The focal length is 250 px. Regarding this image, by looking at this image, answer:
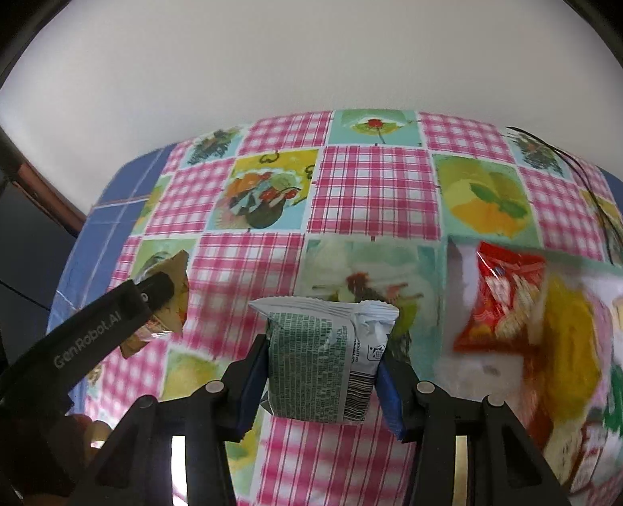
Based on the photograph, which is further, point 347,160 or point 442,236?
point 347,160

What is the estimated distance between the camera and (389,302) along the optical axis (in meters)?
0.181

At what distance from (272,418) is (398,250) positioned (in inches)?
6.70

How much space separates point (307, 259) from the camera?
21.5cm

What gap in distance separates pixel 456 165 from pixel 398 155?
0.067 metres

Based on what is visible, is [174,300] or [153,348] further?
[153,348]

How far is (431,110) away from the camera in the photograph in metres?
0.279

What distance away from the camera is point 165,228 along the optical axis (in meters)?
0.284

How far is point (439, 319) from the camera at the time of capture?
0.503 ft

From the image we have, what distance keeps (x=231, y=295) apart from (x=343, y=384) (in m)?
0.150

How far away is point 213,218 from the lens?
0.264 meters

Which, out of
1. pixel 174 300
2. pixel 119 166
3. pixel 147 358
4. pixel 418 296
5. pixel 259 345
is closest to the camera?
pixel 259 345

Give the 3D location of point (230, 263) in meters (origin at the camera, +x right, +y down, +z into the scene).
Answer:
(-0.079, 0.009, 0.232)

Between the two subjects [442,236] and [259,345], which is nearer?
[259,345]

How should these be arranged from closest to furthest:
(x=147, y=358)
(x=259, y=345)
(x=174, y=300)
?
(x=259, y=345)
(x=174, y=300)
(x=147, y=358)

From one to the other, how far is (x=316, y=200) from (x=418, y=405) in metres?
0.206

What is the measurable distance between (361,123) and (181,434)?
0.341 meters

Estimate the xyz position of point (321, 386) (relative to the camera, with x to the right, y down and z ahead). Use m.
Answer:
(0.004, 0.057, 0.095)

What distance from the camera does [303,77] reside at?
0.287 metres

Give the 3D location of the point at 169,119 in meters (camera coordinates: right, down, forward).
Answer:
(-0.280, -0.270, 0.378)

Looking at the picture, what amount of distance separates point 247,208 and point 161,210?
15.9 centimetres

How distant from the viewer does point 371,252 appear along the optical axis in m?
0.204

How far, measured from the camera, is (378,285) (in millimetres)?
191
